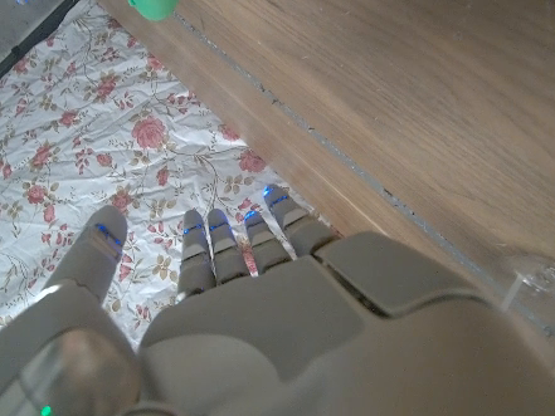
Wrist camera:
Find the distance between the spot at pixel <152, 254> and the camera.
57.1 centimetres.

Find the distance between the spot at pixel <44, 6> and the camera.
74.9 centimetres.

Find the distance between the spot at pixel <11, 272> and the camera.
58.1 centimetres.

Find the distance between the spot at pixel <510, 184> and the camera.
21.8 centimetres.

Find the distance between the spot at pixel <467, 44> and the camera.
16.9 centimetres.

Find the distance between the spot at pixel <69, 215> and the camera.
61.0 centimetres.

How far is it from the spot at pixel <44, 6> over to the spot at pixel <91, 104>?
39.4 centimetres.

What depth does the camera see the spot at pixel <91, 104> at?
67.2 centimetres.

